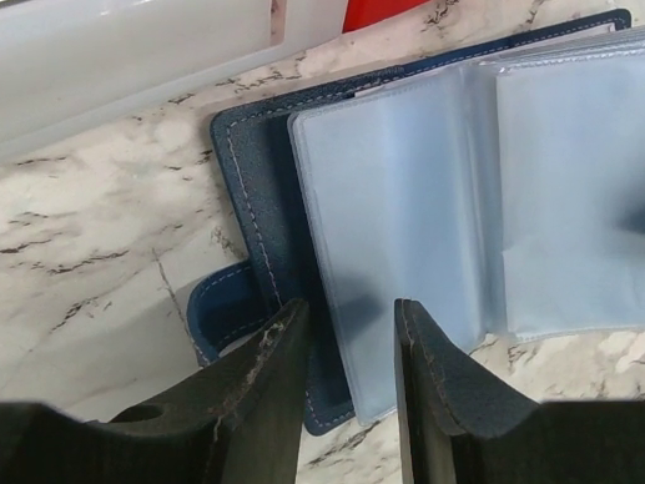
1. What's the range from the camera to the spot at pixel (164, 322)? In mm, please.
Estimated at 151 mm.
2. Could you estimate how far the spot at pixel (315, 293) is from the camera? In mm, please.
Somewhere near 158 mm.
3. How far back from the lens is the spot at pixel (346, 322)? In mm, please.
The spot at pixel (346, 322) sits about 158 mm away.
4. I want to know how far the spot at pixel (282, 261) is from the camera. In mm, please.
Around 153 mm.
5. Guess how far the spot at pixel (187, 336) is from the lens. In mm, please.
Approximately 154 mm.
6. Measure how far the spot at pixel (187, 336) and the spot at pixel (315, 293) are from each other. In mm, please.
Looks like 37 mm.
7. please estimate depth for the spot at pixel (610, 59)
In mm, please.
Around 144 mm.
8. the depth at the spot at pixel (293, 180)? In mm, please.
Estimated at 148 mm.
